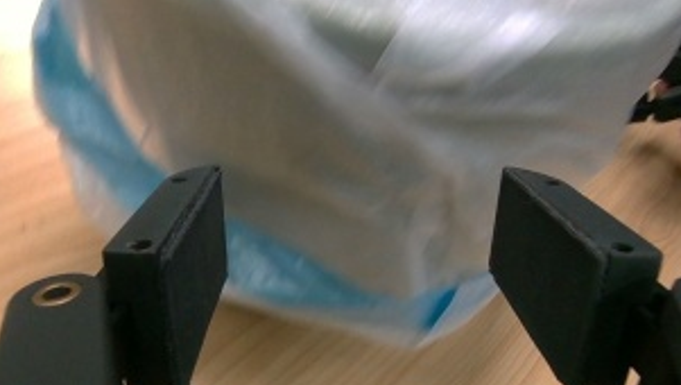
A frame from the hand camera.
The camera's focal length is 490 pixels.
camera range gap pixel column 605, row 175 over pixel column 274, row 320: 13 cm
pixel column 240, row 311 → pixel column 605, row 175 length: 31 cm
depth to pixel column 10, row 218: 28 cm
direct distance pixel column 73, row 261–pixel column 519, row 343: 26 cm
